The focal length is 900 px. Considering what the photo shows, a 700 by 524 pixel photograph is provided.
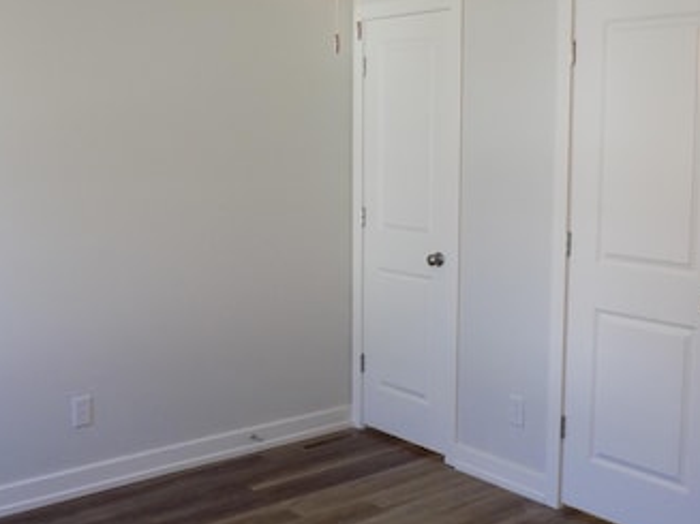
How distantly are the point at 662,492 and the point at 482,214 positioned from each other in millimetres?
1318

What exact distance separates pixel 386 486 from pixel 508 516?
558 mm

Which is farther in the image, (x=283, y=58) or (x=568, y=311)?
(x=283, y=58)

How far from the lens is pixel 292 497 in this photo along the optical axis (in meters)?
3.76

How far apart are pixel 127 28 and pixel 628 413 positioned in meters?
2.50

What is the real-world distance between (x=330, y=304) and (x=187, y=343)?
780 millimetres

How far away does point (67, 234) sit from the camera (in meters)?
3.67

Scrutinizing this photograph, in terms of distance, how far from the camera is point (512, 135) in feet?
12.0

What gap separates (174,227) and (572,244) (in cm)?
169

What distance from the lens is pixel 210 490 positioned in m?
3.84

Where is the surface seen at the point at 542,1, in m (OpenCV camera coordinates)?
(0.76, -1.02, 3.48)

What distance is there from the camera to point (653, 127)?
3139 mm

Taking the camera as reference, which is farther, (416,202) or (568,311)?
(416,202)

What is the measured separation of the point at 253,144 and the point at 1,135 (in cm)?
111

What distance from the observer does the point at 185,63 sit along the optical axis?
12.7 feet

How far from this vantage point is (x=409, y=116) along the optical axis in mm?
4132

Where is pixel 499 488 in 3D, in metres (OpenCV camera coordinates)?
(0.64, 0.96, 3.83)

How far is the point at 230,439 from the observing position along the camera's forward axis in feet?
13.8

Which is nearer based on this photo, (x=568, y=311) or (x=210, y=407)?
(x=568, y=311)

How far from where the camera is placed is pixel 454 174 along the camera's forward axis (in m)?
3.93

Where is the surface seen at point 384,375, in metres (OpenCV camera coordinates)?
(0.17, 0.55, 4.44)
